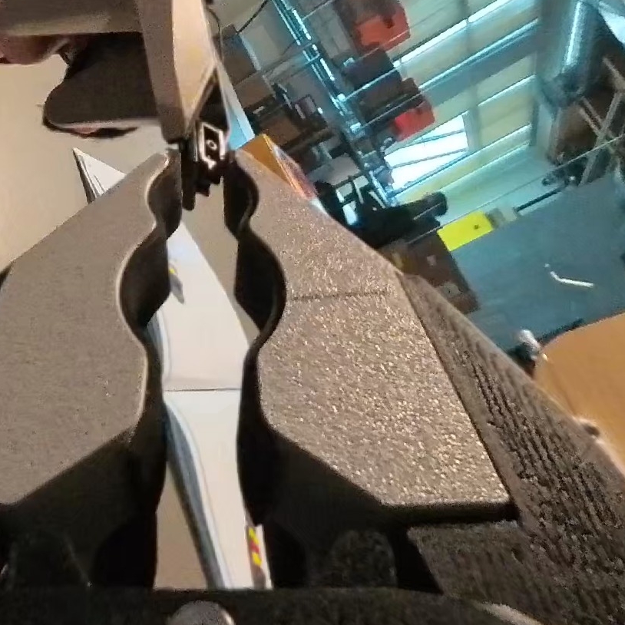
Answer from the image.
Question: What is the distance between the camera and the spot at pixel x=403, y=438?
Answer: The camera's distance to the spot at pixel x=403, y=438 comes out to 7.7 centimeters.

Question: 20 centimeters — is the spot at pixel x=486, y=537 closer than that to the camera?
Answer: yes

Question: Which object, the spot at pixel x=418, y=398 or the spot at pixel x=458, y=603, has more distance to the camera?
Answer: Comparing the spot at pixel x=418, y=398 with the spot at pixel x=458, y=603, the object at greater depth is the spot at pixel x=418, y=398.

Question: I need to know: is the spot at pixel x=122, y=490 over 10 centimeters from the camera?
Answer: no

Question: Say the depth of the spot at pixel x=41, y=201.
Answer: The distance between the lens and the spot at pixel x=41, y=201 is 24.8 centimeters.

